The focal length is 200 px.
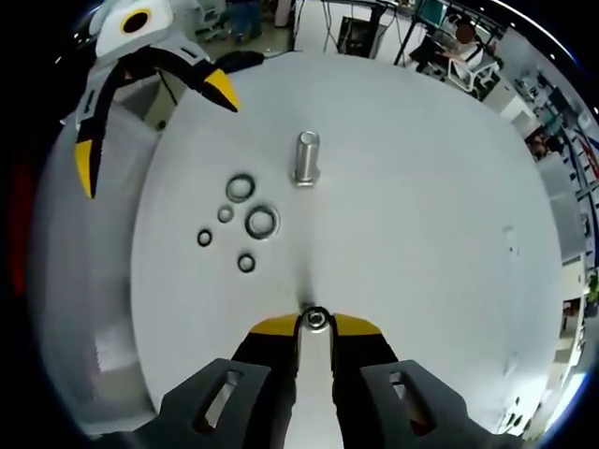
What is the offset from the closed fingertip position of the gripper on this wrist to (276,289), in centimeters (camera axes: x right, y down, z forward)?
(-3.3, -0.4, 5.5)

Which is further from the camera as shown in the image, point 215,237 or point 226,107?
point 215,237

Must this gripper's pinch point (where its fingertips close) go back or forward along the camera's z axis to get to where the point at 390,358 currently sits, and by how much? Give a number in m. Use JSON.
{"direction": "back", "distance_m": 0.064}

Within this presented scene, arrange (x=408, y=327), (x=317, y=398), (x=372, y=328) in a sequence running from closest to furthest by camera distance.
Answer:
(x=372, y=328) → (x=317, y=398) → (x=408, y=327)

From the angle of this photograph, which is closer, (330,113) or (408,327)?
(408,327)

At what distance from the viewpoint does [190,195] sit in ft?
0.665

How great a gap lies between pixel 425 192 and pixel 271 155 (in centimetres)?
20.2

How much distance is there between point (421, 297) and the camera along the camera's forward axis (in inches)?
7.30

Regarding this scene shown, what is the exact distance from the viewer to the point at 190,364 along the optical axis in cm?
14.7

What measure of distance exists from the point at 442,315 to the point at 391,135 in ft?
0.838

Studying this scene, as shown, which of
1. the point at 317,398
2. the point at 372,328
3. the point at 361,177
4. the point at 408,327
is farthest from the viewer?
the point at 361,177

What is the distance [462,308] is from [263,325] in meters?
0.249

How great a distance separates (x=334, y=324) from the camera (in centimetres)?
9.6

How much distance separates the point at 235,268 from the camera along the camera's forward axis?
0.183 metres

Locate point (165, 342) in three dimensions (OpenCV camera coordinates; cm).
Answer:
(-15.9, 12.8, 15.0)

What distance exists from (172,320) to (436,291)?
0.981ft

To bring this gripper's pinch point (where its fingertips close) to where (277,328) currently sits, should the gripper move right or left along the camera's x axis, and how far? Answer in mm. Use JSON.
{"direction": "left", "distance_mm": 18}

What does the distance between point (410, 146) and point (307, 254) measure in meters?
0.220

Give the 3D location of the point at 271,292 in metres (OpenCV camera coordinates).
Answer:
(-0.034, 0.061, 0.179)

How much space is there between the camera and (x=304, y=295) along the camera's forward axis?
0.592 feet

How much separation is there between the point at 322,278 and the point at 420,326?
12.9 cm

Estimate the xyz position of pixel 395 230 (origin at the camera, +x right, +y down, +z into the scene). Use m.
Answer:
(0.098, 0.002, 0.207)

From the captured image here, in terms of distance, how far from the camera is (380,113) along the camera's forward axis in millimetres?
264

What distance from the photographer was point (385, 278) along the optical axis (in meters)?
0.190

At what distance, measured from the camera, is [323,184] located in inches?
8.51

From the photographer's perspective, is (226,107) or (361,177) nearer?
(226,107)

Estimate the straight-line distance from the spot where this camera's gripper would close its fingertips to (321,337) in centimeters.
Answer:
6.1
